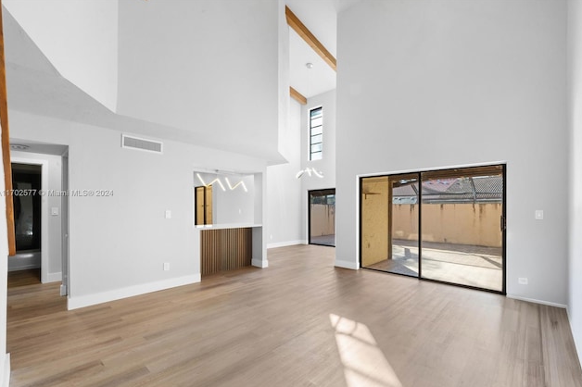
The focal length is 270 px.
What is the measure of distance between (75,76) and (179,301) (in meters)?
3.08

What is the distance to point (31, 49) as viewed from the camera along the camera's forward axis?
2059 mm

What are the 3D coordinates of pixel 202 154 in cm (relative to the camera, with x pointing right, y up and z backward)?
(-171, 76, -519)

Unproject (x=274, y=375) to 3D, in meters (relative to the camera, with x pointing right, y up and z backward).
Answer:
(-0.13, -1.51, -2.22)

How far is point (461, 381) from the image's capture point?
7.01 ft

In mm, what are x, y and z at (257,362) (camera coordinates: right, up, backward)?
(-303, -1515, -2402)

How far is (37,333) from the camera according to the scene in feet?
9.73

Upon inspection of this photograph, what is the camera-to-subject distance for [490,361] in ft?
7.95

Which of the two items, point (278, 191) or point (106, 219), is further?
point (278, 191)

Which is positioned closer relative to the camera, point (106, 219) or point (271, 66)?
point (106, 219)

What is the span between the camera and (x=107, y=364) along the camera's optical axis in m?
2.40

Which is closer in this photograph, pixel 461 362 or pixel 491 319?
pixel 461 362

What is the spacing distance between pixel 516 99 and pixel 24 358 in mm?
6848

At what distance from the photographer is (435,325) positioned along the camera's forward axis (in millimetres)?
3146

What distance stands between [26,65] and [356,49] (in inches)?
228

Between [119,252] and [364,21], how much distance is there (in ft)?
21.9

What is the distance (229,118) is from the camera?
4.65 metres

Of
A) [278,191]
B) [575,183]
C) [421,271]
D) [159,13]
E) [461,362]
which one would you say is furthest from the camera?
[278,191]

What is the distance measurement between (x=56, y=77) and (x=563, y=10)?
6.33 metres

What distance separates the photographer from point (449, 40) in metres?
4.82

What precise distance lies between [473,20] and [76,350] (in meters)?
7.15

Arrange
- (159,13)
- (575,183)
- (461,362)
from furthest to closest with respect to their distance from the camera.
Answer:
(159,13) → (575,183) → (461,362)

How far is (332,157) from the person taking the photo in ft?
31.1
